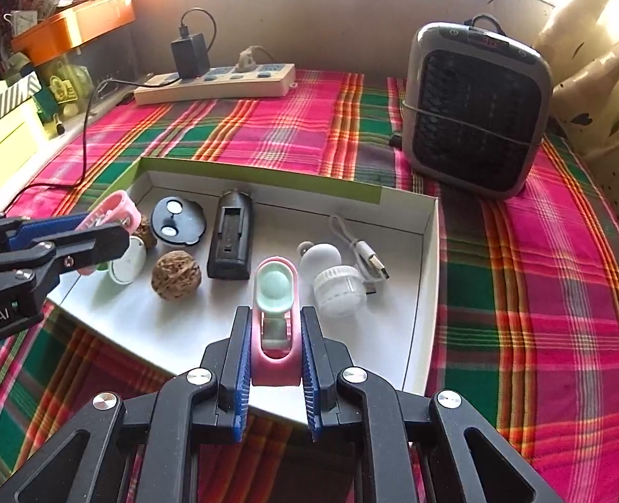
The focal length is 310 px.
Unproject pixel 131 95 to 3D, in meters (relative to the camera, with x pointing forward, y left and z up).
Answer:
(0.437, 0.312, 0.281)

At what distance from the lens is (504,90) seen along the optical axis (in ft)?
0.539

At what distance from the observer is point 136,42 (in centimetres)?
47.7

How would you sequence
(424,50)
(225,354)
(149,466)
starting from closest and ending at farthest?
(149,466)
(225,354)
(424,50)

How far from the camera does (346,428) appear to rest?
69 mm

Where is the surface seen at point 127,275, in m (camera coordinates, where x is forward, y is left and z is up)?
(0.182, 0.121, -0.017)

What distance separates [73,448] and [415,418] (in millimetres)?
85

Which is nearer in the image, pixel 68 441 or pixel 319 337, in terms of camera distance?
pixel 68 441

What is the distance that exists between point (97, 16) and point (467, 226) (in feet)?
2.066

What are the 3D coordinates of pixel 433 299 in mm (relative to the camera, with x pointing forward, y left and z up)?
(145, -62, -24)

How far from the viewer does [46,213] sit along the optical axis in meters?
0.246

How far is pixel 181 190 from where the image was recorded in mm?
248

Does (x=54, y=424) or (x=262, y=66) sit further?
(x=262, y=66)

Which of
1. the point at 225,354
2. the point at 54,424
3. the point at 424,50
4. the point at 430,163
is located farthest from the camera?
the point at 430,163

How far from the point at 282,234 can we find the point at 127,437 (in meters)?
0.169

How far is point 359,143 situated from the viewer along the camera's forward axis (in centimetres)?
28.9

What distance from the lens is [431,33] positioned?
170mm

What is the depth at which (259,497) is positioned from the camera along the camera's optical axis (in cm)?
11.4

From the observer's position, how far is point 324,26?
0.417 metres

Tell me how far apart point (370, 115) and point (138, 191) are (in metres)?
0.264

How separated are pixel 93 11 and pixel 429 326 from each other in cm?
63.7

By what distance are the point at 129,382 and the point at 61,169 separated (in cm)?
32.4
